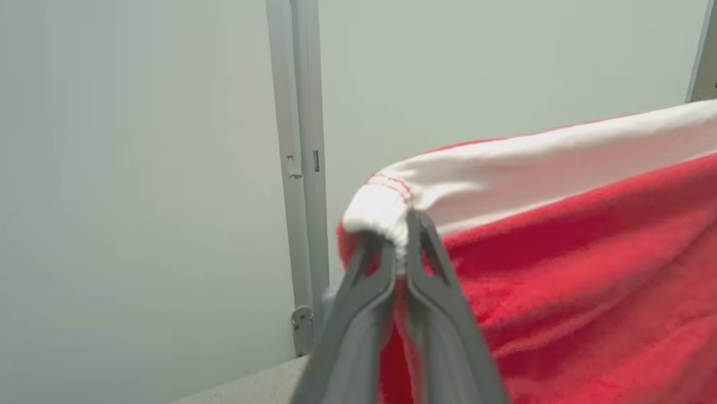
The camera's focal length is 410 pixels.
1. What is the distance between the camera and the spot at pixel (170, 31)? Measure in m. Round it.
0.51 metres.
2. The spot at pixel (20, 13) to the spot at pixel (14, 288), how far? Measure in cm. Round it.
Around 32 centimetres.
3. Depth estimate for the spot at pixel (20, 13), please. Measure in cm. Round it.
That's 44 centimetres.
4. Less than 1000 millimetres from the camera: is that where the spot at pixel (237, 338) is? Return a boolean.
true
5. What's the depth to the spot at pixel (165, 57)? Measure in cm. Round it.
The spot at pixel (165, 57) sits about 51 centimetres away.
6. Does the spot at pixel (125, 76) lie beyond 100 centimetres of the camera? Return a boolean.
false
